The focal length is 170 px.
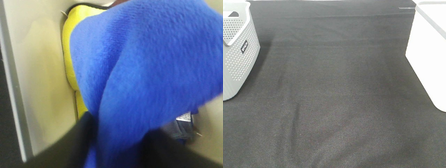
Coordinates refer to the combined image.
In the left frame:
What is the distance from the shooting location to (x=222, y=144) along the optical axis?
36.9 centimetres

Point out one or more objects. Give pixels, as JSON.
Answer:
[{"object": "blue fleece towel", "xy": [156, 70]}, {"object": "white plastic basket", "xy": [38, 76]}]
